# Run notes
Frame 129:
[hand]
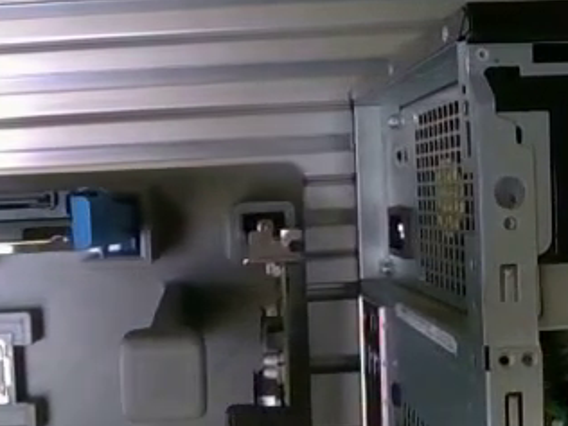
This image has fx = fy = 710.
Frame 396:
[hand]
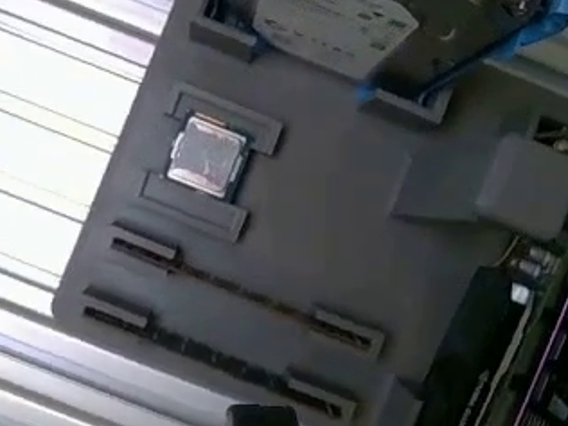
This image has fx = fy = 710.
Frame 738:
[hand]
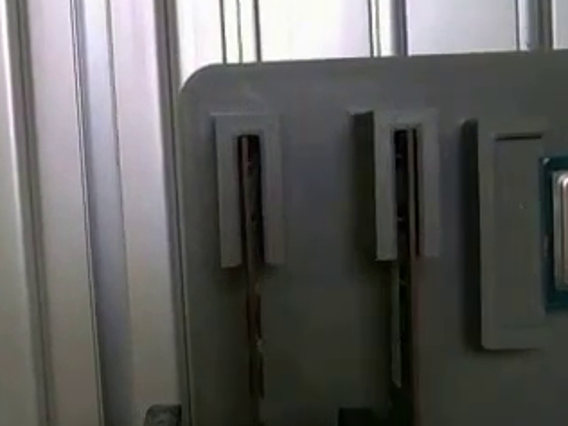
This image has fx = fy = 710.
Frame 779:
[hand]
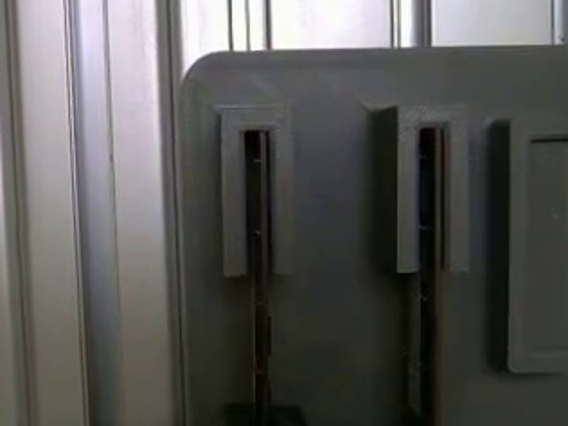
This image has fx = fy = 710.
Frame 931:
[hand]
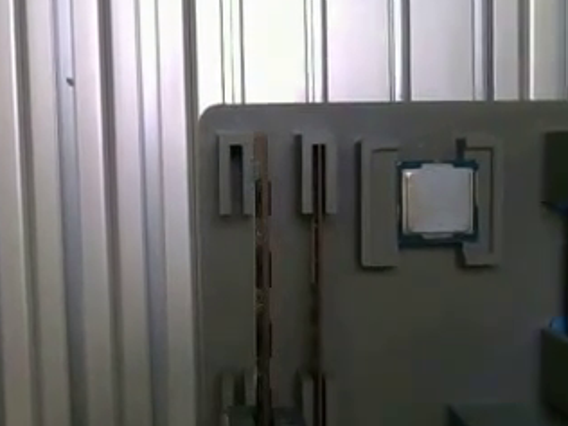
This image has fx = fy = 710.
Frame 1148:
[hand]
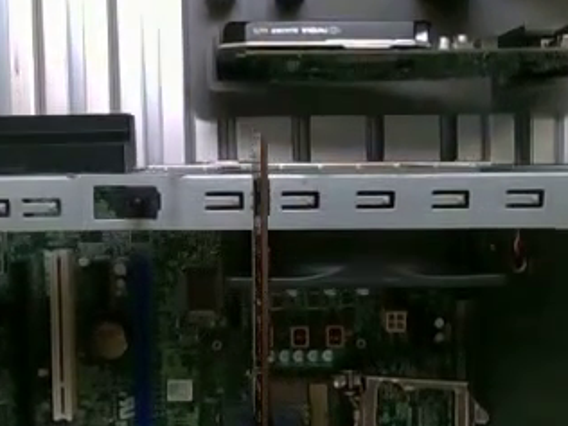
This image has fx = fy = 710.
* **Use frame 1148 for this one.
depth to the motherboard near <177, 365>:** 36.7 centimetres.
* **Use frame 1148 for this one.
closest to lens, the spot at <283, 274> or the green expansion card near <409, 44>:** The spot at <283, 274>.
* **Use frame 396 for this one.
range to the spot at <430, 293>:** 37.5 centimetres.
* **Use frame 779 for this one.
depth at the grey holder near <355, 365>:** 17.3 centimetres.
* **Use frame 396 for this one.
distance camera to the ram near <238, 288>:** 36.4 centimetres.
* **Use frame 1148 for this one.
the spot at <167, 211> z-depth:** 20.6 centimetres.
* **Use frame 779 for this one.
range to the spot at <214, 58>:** 16.6 centimetres.
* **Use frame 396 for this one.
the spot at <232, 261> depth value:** 36.3 centimetres.
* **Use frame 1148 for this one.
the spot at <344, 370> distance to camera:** 37.2 centimetres.
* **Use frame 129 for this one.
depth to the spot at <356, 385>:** 38.8 centimetres.
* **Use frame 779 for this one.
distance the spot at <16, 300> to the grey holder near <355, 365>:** 8.4 centimetres.
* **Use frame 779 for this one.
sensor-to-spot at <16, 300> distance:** 17.0 centimetres.
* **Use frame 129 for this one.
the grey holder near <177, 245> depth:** 36.9 centimetres.
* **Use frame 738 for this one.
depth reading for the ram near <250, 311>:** 18.3 centimetres.
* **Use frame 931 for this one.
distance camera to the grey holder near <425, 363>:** 34.3 centimetres.
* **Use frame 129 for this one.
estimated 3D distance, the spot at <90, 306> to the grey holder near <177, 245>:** 5.5 centimetres.
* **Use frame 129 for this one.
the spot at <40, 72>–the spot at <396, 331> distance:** 22.4 centimetres.
